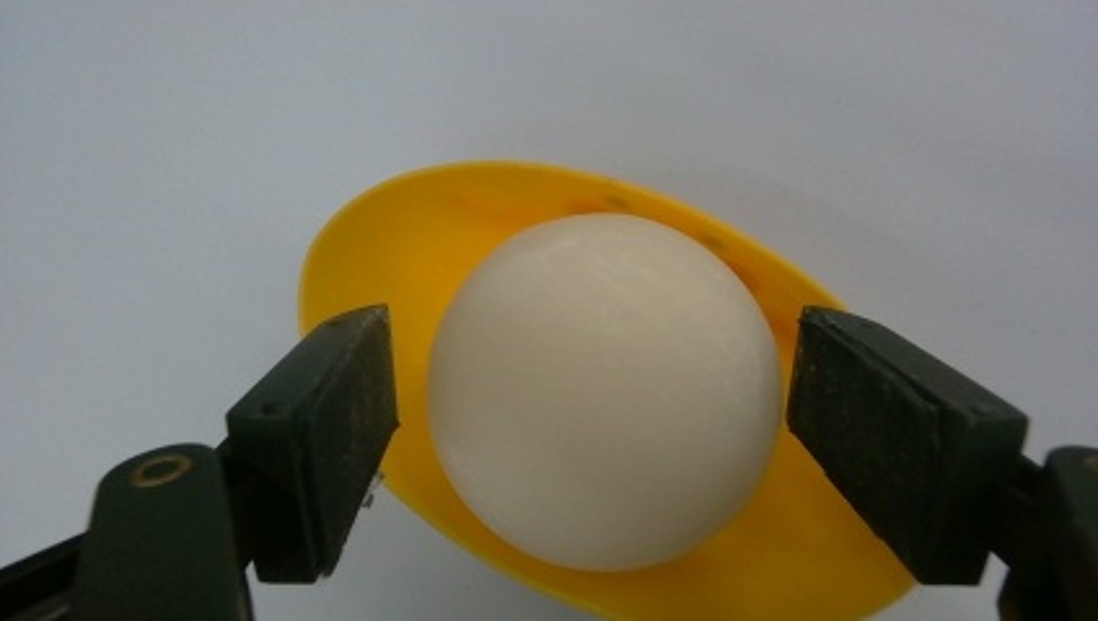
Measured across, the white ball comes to 5.0 cm.
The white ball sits 7.6 cm from the camera.
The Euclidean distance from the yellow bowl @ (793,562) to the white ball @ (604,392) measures 4.4 cm.
